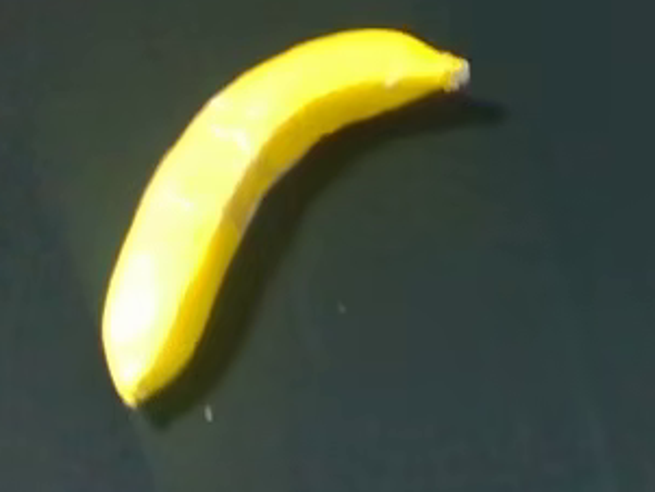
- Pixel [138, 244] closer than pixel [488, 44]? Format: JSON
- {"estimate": true}
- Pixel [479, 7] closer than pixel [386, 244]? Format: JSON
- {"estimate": false}
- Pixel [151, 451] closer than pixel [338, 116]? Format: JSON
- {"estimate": true}
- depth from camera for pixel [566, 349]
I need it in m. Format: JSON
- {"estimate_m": 0.460}
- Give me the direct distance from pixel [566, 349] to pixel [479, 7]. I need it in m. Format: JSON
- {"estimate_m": 0.184}
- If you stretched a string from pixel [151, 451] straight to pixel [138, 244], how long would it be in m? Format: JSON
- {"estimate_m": 0.071}
